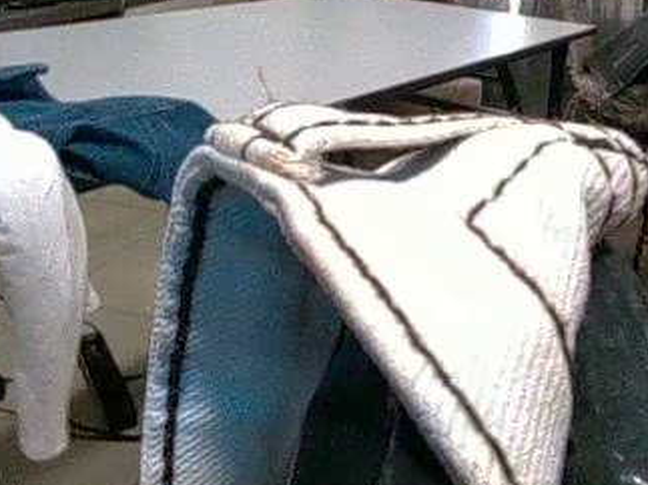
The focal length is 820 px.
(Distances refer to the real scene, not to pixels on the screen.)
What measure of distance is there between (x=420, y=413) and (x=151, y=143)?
2.487 feet

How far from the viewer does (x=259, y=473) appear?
0.332 feet

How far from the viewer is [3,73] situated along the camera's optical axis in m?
0.940

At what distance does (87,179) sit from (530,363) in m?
0.761

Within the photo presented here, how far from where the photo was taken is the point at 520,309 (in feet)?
0.203

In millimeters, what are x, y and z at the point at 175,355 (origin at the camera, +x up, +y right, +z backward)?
(-13, -17, -101)

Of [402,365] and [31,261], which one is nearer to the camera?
[402,365]

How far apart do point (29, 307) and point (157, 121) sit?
0.698ft

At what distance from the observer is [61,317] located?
0.748 metres

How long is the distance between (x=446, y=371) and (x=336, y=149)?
0.030 m

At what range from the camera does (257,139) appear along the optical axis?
81mm

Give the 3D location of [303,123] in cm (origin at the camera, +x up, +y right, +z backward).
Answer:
(1.2, -0.2, -8.3)

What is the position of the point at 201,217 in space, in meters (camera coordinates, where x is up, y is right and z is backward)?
(0.003, -0.014, -0.095)

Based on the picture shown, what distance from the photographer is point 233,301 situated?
0.097 meters

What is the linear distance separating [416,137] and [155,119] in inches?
30.17

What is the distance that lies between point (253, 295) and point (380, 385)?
3.6 cm

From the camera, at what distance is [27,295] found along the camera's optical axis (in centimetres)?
72.6

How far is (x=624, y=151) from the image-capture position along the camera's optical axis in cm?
8.8

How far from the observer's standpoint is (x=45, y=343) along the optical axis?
74.9 centimetres
